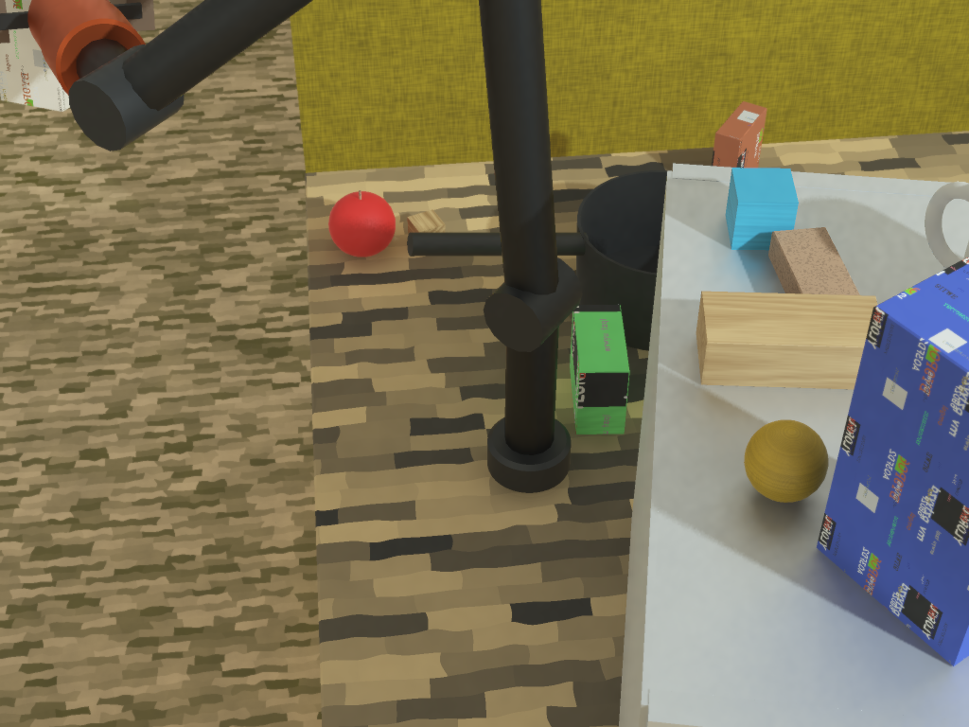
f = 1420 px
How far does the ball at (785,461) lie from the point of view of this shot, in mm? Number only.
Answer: 717
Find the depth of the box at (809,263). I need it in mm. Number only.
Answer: 862
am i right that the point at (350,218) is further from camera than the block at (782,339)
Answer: Yes.
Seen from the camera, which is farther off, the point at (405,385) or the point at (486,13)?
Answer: point at (405,385)
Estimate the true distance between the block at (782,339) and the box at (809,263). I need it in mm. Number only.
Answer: 90
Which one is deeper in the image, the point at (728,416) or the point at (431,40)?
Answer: point at (431,40)
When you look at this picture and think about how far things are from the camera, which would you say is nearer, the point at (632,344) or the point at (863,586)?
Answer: point at (863,586)
